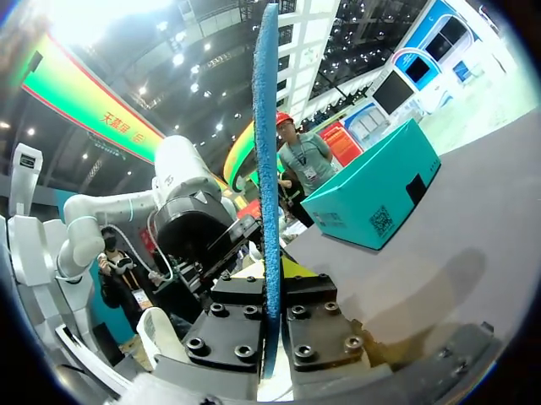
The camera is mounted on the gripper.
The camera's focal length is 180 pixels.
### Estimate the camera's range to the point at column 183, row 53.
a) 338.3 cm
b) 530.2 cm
a

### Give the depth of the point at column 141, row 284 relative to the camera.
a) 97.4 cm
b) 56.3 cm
a

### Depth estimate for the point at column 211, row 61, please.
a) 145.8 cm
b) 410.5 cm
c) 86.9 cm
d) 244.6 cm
b

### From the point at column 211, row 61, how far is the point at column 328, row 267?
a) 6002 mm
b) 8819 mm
a

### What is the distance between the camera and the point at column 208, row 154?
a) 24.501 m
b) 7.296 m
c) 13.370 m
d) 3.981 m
b

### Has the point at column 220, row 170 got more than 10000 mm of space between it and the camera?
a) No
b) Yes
a

